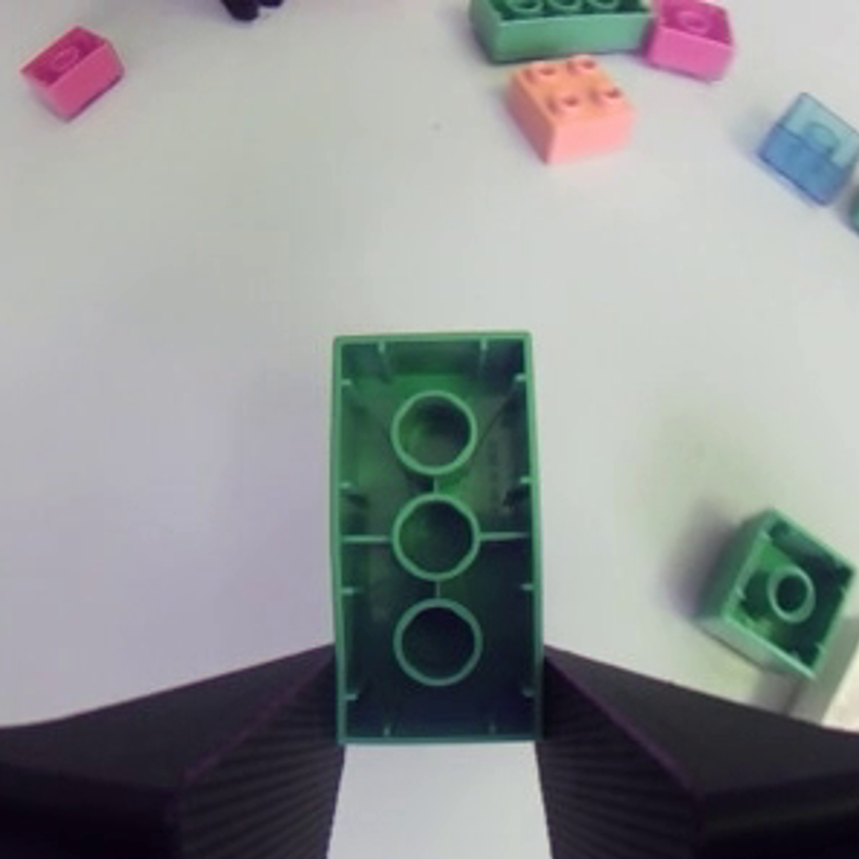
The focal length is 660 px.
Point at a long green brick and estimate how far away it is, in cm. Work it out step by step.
Location: (438, 646)
Edges: (429, 337), (441, 739)
Span in pixels = √((441 - 429)² + (739 - 337)²) = 402 px
Physical span ≈ 7.1 cm
Depth = focal length · physical span / span in pixels = 660 · 7.1 / 402 = 11.7 cm
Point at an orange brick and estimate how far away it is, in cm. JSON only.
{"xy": [568, 102], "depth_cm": 18.1}
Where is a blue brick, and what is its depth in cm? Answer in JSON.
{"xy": [811, 148], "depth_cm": 18.0}
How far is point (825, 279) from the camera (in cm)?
19.1
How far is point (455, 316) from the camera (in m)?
0.18
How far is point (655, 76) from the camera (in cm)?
21.1
